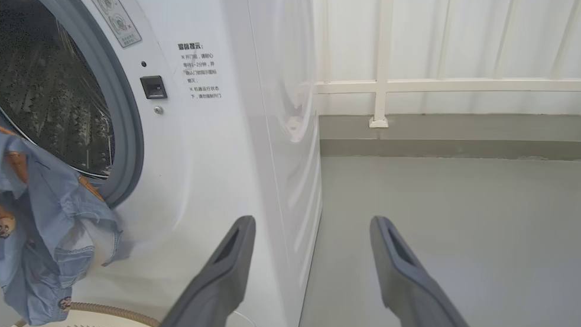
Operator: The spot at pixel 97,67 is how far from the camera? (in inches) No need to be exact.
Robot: ~11 in
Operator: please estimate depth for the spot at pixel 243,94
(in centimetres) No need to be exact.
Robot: ~25 cm
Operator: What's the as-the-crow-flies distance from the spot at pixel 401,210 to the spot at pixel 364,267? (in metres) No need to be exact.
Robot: ~0.22 m
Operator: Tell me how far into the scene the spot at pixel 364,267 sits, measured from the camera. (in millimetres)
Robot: ~608 mm
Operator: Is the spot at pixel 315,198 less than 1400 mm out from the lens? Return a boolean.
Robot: true
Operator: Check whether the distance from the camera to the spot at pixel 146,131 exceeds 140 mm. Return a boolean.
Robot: true
